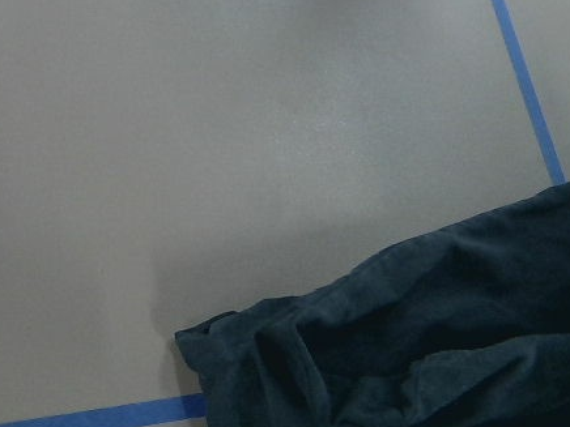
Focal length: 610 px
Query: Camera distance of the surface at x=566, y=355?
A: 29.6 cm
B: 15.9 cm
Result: A: 29.6 cm
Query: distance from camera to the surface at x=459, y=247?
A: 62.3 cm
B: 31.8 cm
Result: B: 31.8 cm
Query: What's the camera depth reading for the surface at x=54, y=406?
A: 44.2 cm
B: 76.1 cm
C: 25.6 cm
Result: C: 25.6 cm
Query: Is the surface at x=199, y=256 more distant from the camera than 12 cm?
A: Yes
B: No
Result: A: Yes
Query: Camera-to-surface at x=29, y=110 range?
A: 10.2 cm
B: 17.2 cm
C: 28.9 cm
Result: C: 28.9 cm
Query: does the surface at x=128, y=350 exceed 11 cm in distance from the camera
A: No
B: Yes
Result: B: Yes
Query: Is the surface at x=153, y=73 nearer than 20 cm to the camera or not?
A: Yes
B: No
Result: B: No
